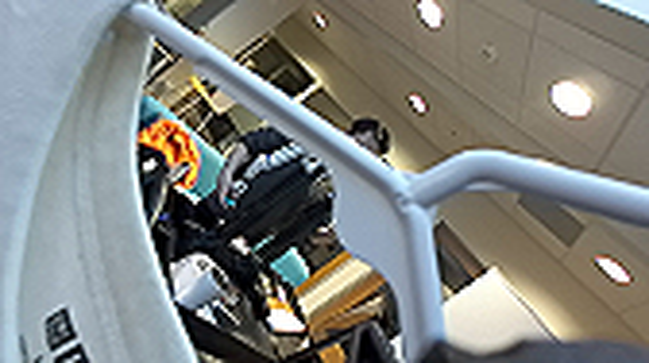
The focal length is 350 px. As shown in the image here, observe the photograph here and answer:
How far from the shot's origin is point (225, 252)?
1.435 meters

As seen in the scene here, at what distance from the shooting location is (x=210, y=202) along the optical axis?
1549mm

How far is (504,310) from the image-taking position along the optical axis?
2002 mm

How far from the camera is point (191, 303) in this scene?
3.229 feet

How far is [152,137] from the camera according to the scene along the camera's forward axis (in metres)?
1.991

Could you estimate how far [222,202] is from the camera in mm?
1490

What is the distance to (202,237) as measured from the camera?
138.1cm

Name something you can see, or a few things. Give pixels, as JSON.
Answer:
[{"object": "hanger", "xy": [388, 195]}]

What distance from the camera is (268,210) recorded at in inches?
57.27
